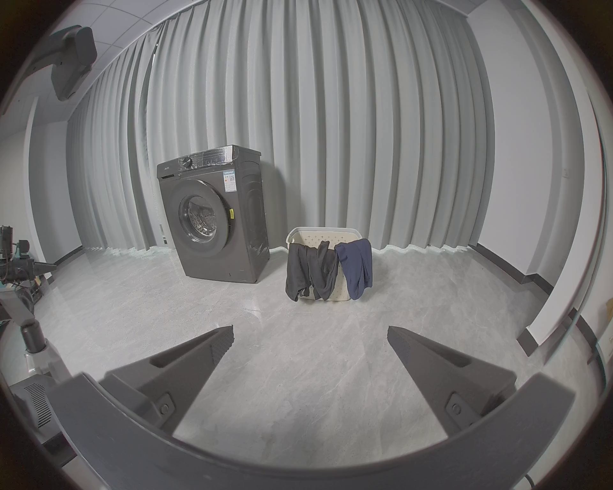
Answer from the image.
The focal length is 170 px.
**Say the depth of pixel <317, 113>. (Unit: millimeters) Answer in JSON.**
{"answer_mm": 1038}

**which one is more distant pixel <383, 336> or pixel <295, 158>
Answer in JSON.**
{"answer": "pixel <295, 158>"}

**Pick the farther one: pixel <433, 197> or pixel <269, 373>. Answer in JSON.**
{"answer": "pixel <433, 197>"}

**Give the depth of pixel <419, 108> relative to the camera. (Unit: millimeters) Answer in JSON.**
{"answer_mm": 921}

**i need the depth for pixel <239, 112>
(Unit: millimeters) Answer in JSON.**
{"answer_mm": 1060}

